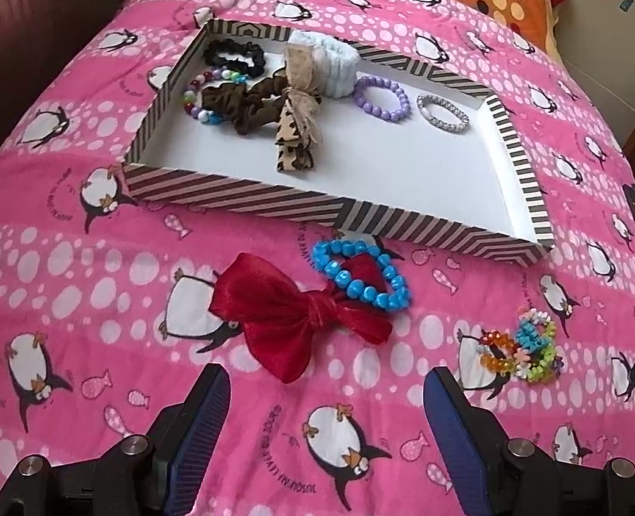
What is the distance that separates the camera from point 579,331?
277 millimetres

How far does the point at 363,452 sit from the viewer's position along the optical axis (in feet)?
0.636

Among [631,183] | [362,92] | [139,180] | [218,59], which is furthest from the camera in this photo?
[631,183]

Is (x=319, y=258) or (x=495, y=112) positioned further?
(x=495, y=112)

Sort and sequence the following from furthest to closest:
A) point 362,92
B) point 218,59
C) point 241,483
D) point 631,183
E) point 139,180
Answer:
point 631,183 → point 362,92 → point 218,59 → point 139,180 → point 241,483

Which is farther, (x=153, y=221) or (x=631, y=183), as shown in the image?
(x=631, y=183)

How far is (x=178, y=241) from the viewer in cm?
23.3

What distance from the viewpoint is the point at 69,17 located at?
404 mm

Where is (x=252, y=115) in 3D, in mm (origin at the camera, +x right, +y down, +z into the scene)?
(-52, -114, 281)

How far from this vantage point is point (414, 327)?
24.2 cm

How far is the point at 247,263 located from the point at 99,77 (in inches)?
10.03

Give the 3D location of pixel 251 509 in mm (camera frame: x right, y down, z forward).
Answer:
(-36, 132, 164)

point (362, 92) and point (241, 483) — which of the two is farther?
point (362, 92)

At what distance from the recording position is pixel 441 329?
0.807ft

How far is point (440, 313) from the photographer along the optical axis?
0.251 m

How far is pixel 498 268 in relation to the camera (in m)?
0.286

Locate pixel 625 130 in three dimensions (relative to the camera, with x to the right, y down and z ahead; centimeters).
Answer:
(98.4, -43.6, 85.8)

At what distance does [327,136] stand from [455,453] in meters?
0.277

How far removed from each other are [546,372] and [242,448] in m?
0.222

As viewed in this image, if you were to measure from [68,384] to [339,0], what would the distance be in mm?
549

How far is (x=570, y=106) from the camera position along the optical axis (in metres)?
0.480

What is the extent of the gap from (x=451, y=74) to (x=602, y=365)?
1.124 ft

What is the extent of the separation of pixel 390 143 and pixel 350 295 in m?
0.170
